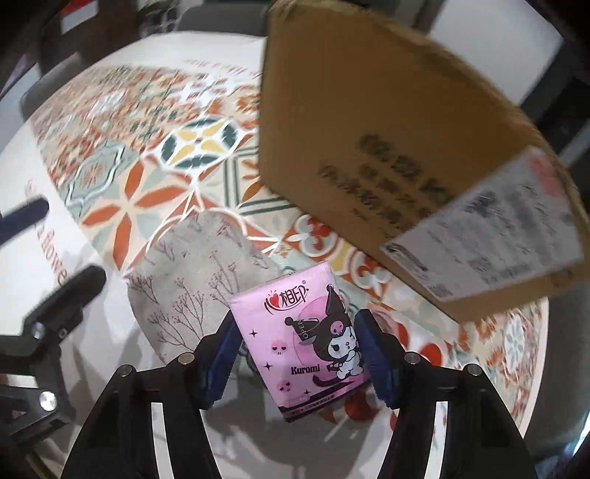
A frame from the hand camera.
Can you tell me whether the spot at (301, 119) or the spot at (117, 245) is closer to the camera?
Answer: the spot at (301, 119)
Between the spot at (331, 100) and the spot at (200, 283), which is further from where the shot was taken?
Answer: It's the spot at (200, 283).
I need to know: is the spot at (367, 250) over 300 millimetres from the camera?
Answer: no
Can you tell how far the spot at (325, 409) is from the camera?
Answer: Roughly 128 millimetres.
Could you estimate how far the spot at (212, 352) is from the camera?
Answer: It's 77 millimetres away.
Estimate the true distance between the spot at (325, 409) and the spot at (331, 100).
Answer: ~183 millimetres
